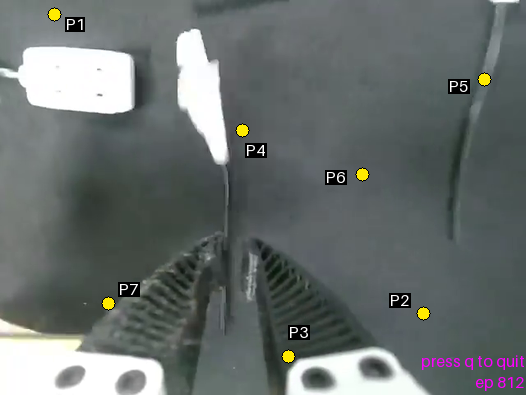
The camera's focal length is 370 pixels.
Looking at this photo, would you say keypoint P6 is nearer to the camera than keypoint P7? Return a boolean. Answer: true
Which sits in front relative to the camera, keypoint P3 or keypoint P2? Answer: keypoint P3
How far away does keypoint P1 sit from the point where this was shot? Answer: around 0.194 meters
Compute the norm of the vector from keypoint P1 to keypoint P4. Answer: around 0.114 meters
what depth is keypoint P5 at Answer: around 0.193 meters
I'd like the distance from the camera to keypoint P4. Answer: around 0.209 meters
